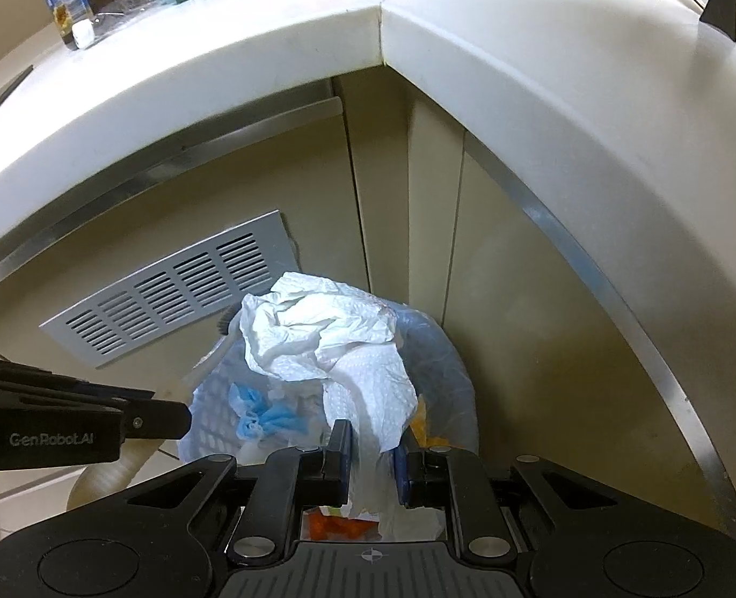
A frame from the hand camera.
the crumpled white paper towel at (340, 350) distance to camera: 14cm.
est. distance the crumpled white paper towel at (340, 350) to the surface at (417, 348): 21cm.
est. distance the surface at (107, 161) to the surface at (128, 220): 7cm.
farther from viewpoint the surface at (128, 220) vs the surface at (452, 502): The surface at (128, 220).
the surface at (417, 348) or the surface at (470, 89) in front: The surface at (470, 89).
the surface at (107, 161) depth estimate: 18cm.
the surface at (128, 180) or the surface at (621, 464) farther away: The surface at (128, 180).
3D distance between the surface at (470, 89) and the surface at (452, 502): 14cm.
